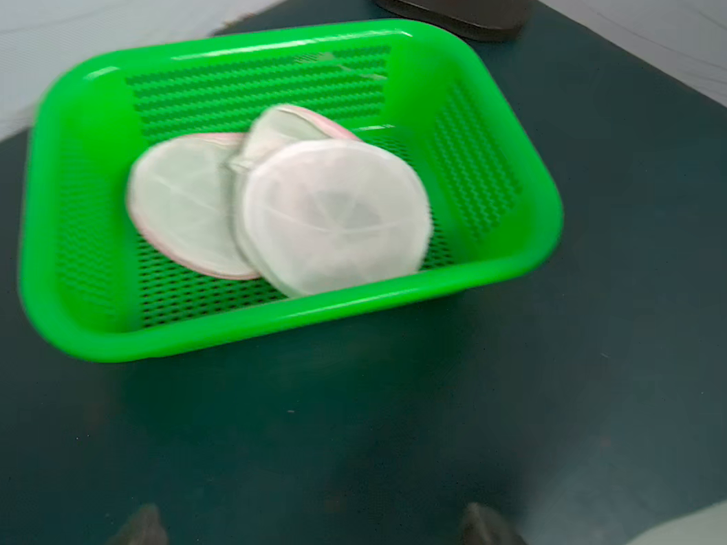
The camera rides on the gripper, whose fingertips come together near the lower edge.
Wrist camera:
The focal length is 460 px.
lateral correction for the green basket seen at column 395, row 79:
7.9 cm right
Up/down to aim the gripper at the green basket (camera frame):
Up
